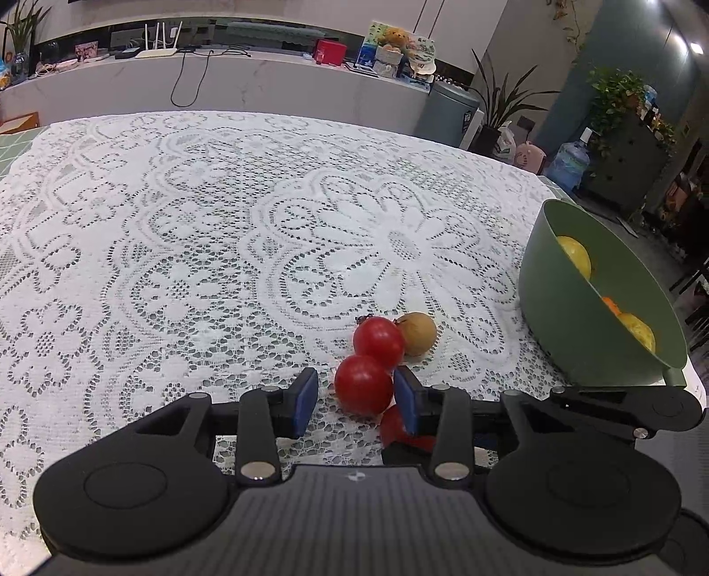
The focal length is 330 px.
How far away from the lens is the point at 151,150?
28.1cm

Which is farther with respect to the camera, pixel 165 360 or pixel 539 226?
pixel 539 226

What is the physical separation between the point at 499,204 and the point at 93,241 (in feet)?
1.520

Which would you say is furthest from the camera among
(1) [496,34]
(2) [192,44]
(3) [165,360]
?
(1) [496,34]

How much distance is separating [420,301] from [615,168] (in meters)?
3.079

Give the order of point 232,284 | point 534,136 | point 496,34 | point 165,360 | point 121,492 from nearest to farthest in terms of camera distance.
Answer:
point 121,492 < point 165,360 < point 232,284 < point 496,34 < point 534,136

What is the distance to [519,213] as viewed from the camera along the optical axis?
1.375 ft

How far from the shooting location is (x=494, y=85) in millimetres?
1609

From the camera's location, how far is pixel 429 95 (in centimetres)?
146.2

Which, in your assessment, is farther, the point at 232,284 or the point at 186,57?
the point at 186,57

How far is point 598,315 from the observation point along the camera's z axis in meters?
0.169

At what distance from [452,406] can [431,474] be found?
0.111 ft

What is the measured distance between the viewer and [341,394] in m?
0.153

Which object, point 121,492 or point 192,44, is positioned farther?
point 192,44

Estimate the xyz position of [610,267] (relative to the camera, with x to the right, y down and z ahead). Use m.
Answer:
(0.286, -0.033, 0.290)

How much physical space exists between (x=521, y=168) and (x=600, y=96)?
3.489 feet

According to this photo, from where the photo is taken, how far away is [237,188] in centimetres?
27.1

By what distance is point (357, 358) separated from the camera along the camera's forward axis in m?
0.158

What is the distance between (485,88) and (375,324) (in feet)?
7.052

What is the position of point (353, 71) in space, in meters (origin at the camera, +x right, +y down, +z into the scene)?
(-0.013, -1.109, 1.356)

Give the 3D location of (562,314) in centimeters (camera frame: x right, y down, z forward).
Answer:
(14.4, 1.3, 19.8)

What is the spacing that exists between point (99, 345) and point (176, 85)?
5.118 feet

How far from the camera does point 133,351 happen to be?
150mm
